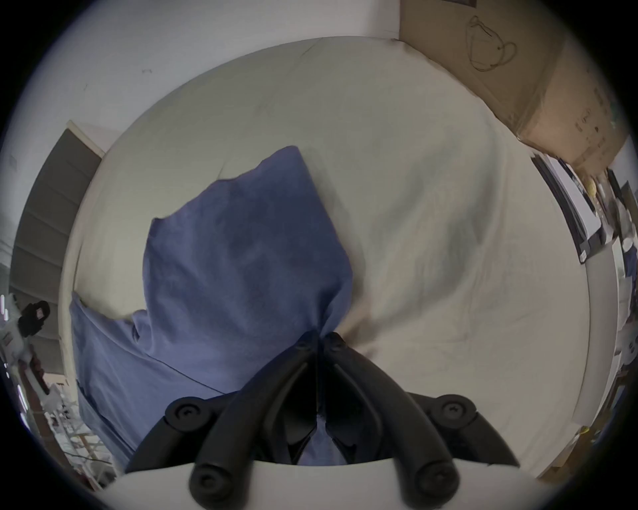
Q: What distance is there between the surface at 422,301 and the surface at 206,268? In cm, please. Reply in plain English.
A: Roughly 15.3 cm.
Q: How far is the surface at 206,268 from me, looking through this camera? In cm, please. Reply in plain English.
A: Approximately 13.0 cm.
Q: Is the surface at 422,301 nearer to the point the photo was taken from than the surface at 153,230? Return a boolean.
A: True
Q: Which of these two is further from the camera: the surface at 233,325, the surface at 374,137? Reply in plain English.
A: The surface at 374,137, by depth.
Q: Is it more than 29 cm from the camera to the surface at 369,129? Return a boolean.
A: False
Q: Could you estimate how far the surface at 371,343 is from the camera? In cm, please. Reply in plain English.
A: Roughly 9.9 cm from the viewpoint.
